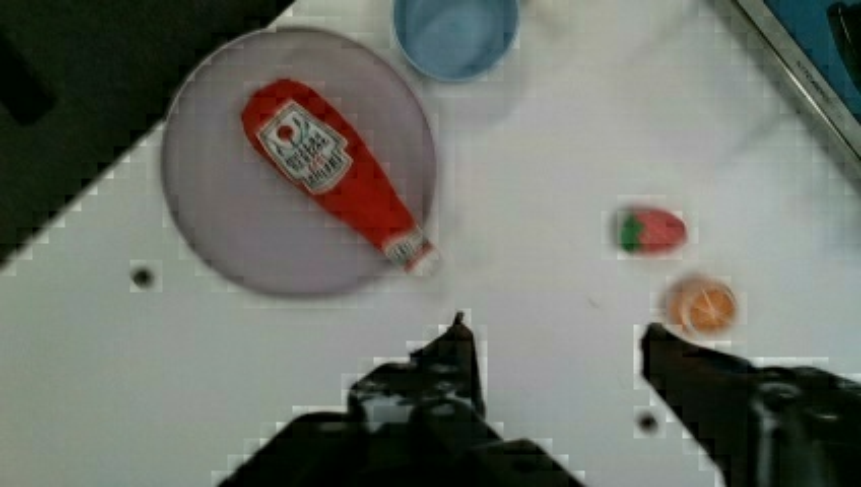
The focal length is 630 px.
Input: Width across the ketchup bottle, please. Use inches.
Output: 2.4 inches.
Input: i need the depth for the white table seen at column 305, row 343
Use inches.
Output: 22.8 inches.
Input: I need the actual distance from the ketchup bottle seen at column 332, row 173 to the lilac plate seen at column 214, row 214, not the on-screen one. Use inches.
Output: 4.7 inches.
Input: What is the true length of the ketchup bottle, not its size in pixels? Use inches.
Output: 8.5 inches.
